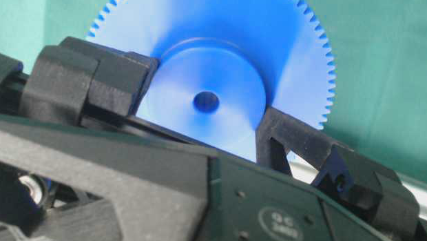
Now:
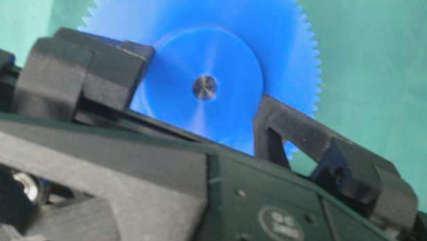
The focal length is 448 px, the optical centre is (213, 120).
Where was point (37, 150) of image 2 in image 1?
moved
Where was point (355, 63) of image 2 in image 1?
[317, 1]
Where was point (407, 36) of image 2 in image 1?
out of view
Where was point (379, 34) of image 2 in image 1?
out of view
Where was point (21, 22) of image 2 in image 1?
out of view
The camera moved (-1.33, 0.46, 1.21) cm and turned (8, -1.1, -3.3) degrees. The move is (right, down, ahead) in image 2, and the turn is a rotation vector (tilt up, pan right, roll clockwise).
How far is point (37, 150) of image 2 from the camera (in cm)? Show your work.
Match in image 1: it moved, so can't triangulate
Depth ≈ 9.1 cm
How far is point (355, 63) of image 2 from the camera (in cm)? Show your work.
Match in image 1: (317, 1)
Lens distortion: small
Without the rotation = (317, 1) rotated by (-8, 1.1, 3.3) degrees = (328, 72)
Disparity in x = 328 - 355 = -27 px
Pixels from centre = 328 - 213 = 115 px
Depth = (focal length × move right - pixels from centre × move ahead) / disparity = (448 × (-1.33) - 115 × 1.21) / (-27) = (-595.84 - 139.15) / (-27) = -734.99 / (-27) = 27.2 cm
